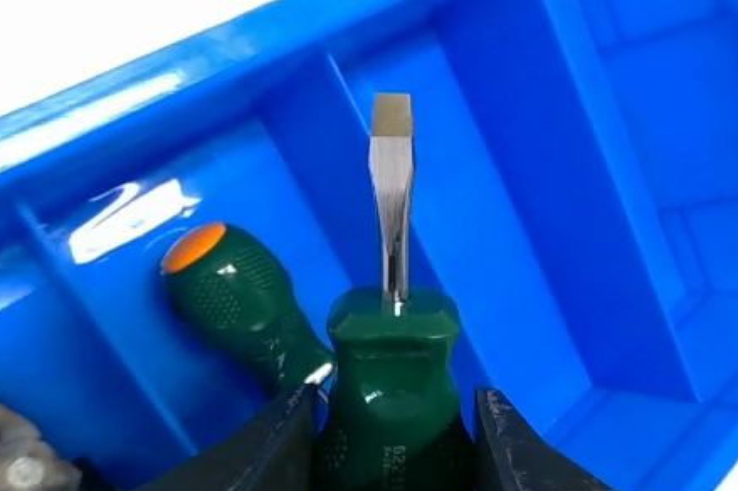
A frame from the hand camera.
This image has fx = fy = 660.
(1) Along whichever side is longest, how long is the green stubby screwdriver at (239,306)?
Solution: 0.058 m
(2) For a 0.02 m opening, is the green stubby screwdriver at (239,306) narrow enough? (yes/no)
Solution: No
(3) Give an estimate of the distance between the green stubby screwdriver at (239,306) and the flat-blade screwdriver at (394,348).
Solution: 0.076 m
